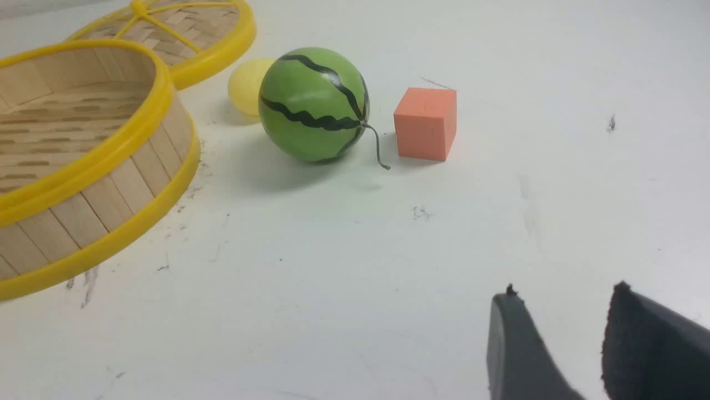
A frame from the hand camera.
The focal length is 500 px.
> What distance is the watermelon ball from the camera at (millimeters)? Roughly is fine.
318 millimeters
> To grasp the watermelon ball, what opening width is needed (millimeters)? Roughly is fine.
74 millimeters
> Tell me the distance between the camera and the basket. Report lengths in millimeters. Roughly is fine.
316 millimeters
